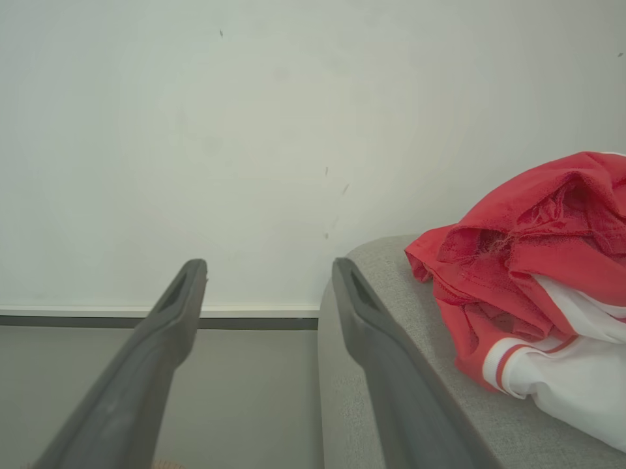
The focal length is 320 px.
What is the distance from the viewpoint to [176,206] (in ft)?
1.88

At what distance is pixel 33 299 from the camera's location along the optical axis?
0.68 meters

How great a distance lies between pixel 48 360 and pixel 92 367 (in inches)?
4.90

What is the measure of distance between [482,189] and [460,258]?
1.118ft

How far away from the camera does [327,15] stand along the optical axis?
44.4 centimetres

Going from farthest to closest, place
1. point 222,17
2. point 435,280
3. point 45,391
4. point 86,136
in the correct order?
point 45,391
point 86,136
point 222,17
point 435,280

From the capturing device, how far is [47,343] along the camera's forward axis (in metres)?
0.69

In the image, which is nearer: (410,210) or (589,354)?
(589,354)

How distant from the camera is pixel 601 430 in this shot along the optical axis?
18.9cm

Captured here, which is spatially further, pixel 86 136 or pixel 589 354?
pixel 86 136

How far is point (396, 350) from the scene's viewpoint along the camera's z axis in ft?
0.25

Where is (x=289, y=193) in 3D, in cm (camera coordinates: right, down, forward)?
(-4.4, -7.2, 56.3)

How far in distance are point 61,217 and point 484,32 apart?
2.524ft

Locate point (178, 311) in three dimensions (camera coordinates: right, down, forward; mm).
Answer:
(-38, 21, 85)

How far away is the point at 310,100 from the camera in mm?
494

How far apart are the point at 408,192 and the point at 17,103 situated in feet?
2.20

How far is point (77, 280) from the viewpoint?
2.149 ft

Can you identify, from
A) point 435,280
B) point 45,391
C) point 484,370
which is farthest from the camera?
point 45,391

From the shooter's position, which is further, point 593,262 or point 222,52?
point 222,52

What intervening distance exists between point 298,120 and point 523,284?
1.268 ft

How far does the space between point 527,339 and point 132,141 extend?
1.917 ft

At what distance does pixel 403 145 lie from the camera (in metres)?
0.53

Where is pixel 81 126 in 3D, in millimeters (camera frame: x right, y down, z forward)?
(-386, -183, 502)
